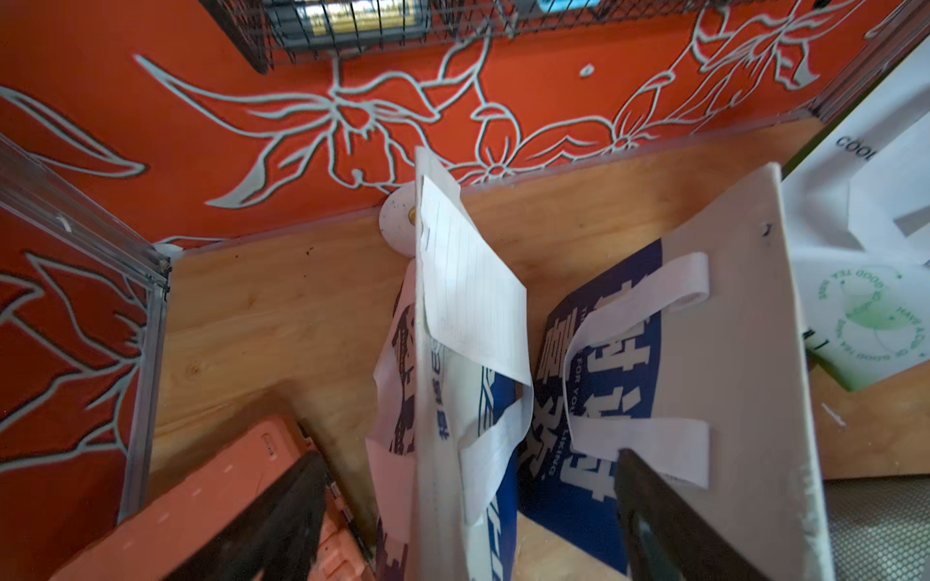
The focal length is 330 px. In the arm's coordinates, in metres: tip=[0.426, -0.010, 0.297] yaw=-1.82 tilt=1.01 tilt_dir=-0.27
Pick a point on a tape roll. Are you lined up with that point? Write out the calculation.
Tape roll: pixel (398, 210)
Spot straight below the gripper: (463, 484)
Offset right in the image ≈ -0.094 m
Offset up in the image ≈ 0.316 m
Image right, in the arm's axes = (cos(yaw), sin(yaw)) = (cos(-1.82), sin(-1.82)) = (-0.247, -0.969)
Image up, in the arm's axes = (-sin(yaw), cos(yaw)) = (0.969, -0.247)
Move = offset right * image right + offset up * image up = -0.094 * (-0.247, -0.969) + 0.316 * (0.969, -0.247) = (0.329, 0.013) m
Target = tip + move = (0.426, -0.010) + (0.329, 0.013) = (0.755, 0.003) m
Length of the move = sqrt(0.329^2 + 0.013^2) = 0.329 m
Lined up (within 0.02 m)? 0.329 >= 0.02, so no
